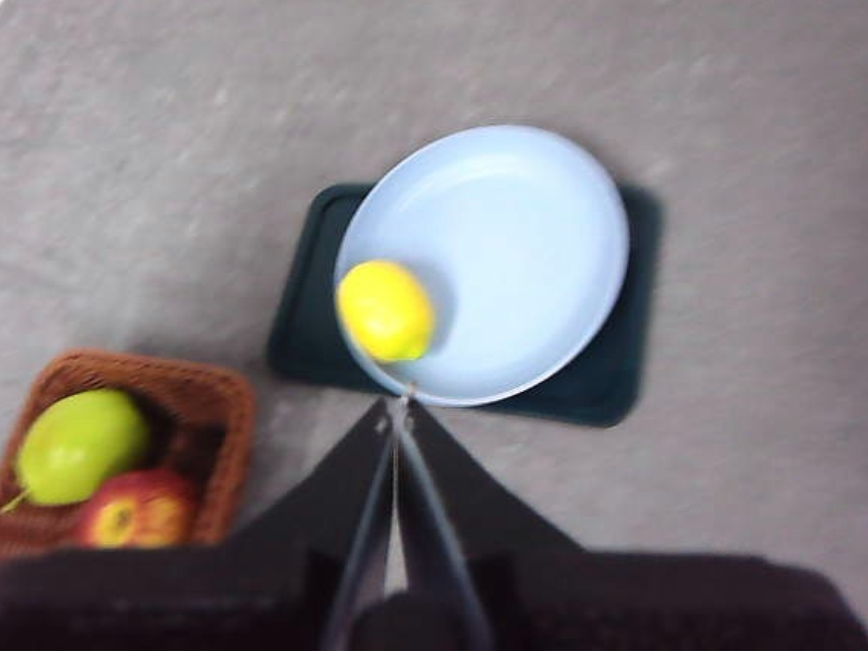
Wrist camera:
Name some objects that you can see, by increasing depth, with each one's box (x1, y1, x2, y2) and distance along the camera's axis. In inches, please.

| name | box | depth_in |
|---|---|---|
| red apple | [76, 468, 197, 547] | 16.5 |
| dark green tray | [267, 184, 662, 427] | 16.7 |
| yellow lemon | [336, 261, 435, 361] | 17.3 |
| green pear | [2, 389, 151, 511] | 18.3 |
| light blue plate | [334, 125, 628, 406] | 18.8 |

